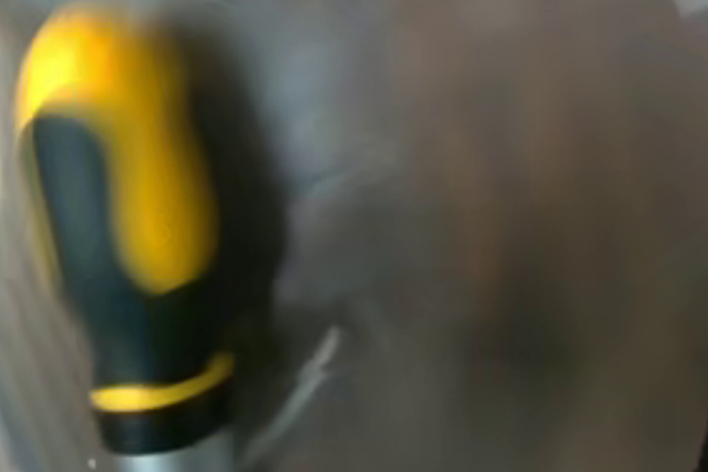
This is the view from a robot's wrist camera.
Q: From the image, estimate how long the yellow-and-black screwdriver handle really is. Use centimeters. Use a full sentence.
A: The true length of the yellow-and-black screwdriver handle, not its pixel size, is 7.8 cm.
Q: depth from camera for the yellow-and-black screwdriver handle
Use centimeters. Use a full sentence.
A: From where the picture was taken, the yellow-and-black screwdriver handle is about 13.4 cm away.
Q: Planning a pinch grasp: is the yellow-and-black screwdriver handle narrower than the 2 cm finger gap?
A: no
